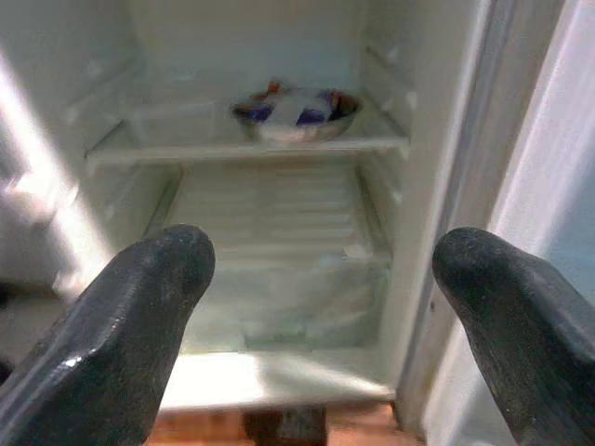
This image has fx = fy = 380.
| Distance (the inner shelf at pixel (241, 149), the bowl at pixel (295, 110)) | 8.2 cm |
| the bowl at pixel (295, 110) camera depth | 46.7 cm |
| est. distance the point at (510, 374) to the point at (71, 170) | 46.7 cm |
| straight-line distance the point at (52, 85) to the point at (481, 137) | 42.5 cm |
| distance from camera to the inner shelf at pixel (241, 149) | 46.0 cm |
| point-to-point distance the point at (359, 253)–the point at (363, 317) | 16.6 cm |
